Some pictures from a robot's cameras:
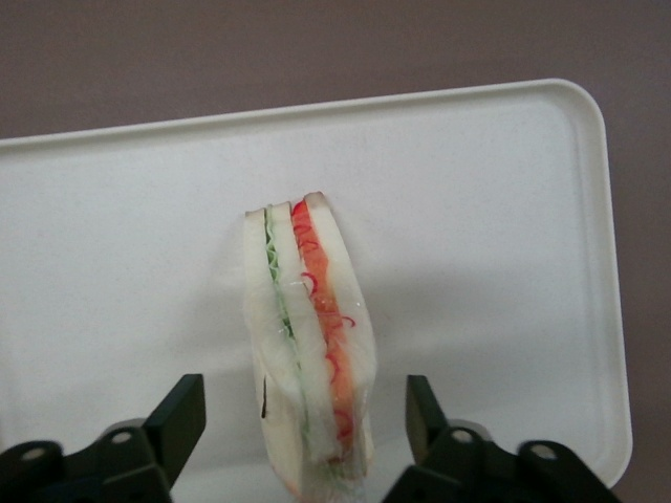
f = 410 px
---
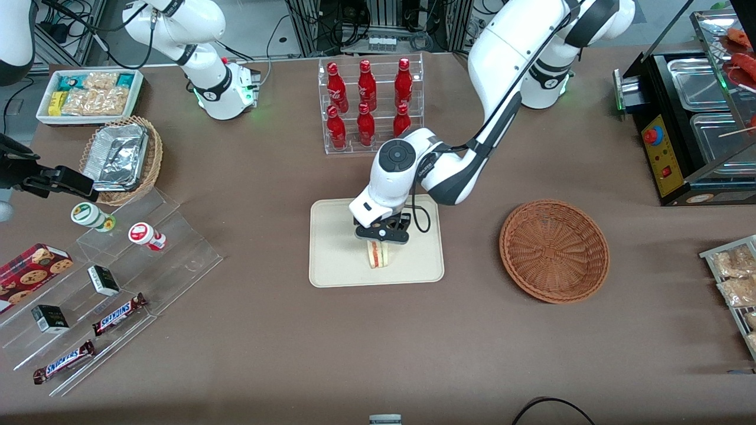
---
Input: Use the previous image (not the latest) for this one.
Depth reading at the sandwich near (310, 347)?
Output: 16.9 centimeters.
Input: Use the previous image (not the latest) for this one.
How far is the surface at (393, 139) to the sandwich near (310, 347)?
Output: 13.5 centimeters.
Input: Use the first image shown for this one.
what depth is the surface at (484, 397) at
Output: 25.6 centimeters.
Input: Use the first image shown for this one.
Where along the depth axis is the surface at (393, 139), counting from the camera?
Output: 23.9 centimeters.
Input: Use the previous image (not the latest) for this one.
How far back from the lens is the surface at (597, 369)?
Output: 26.5 centimeters.
